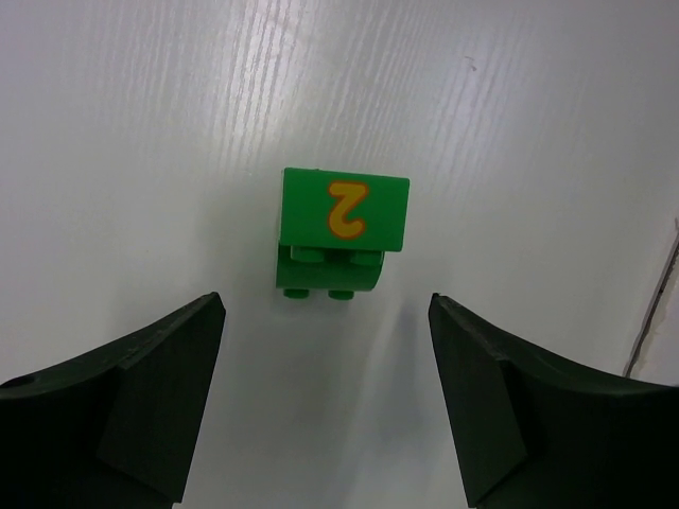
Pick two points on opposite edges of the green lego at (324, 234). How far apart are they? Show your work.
Real size ≈ 3.1 cm
Endpoints: (280, 231), (402, 240)
Size in the image = √((402 − 280)² + (240 − 231)²) = 122 px
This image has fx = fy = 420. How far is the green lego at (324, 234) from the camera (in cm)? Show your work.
Distance = focal length × real size / size in the image = 420 × 3.1 / 122 = 10.7 cm
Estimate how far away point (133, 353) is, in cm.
9.3
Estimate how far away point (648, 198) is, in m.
0.187
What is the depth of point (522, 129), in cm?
17.1
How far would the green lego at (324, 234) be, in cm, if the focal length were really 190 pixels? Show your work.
Distance = focal length × real size / size in the image = 190 × 3.1 / 122 = 4.8 cm
